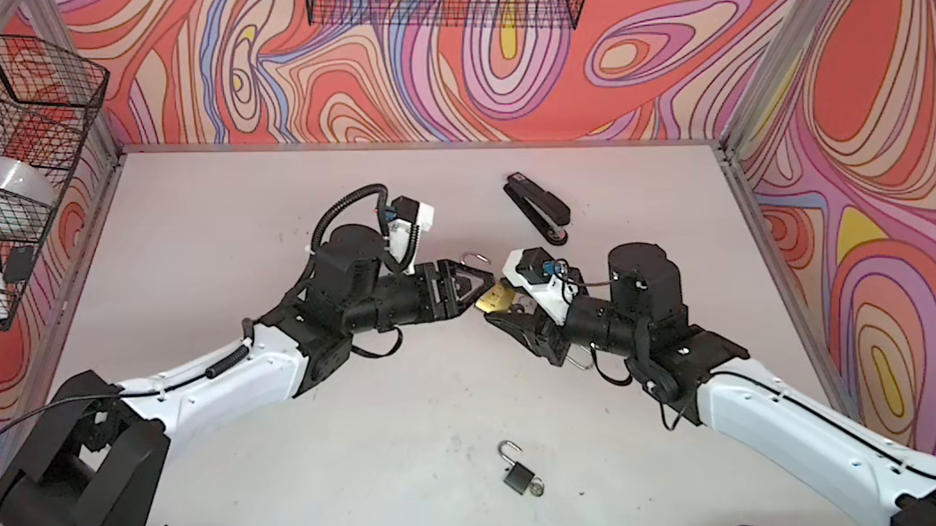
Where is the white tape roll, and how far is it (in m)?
(10, 195), 0.707 m
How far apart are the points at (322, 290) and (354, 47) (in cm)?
59.2
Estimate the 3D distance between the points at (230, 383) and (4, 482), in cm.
16.6
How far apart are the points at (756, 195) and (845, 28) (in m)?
0.340
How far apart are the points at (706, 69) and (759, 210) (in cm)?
28.1
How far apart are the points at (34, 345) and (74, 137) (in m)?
0.397
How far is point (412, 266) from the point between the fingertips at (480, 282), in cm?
11.0
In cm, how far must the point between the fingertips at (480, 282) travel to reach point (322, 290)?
22.5
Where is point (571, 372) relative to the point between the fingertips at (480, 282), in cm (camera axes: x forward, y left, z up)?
15.4, -15.2, -14.9
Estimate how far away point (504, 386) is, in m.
0.933
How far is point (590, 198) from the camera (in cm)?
115.1
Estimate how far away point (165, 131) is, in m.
1.250
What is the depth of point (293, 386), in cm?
61.1
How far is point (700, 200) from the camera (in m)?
1.159
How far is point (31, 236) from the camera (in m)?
0.766
